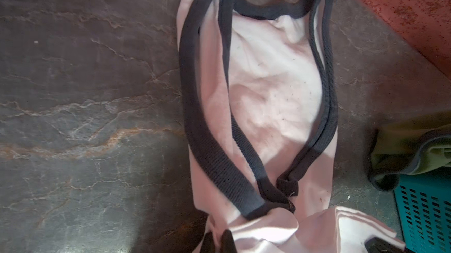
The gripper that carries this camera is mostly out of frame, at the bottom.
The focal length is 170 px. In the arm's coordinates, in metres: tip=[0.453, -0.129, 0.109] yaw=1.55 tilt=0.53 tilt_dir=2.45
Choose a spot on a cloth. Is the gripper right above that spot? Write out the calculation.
Cloth: pixel (420, 144)
Spot straight below the gripper: (183, 187)
Gap right in the image ≈ 0.316 m
Gap up in the image ≈ 0.041 m
Image right, in the arm's axes = (cos(yaw), sin(yaw)) = (cos(1.55), sin(1.55)) = (0.021, 1.000)
Image up, in the arm's axes = (-sin(yaw), cos(yaw)) = (-1.000, 0.021)
Move = gap right × image right + gap up × image up = 0.316 × (0.021, 1.000) + 0.041 × (-1.000, 0.021) = (-0.034, 0.317) m
New position = tip + move = (0.453, -0.129) + (-0.034, 0.317) = (0.419, 0.188) m
Length of the move = √((-0.034)² + 0.317²) = 0.319 m
Lined up (within 0.02 m)? 0.319 ≥ 0.02, so no
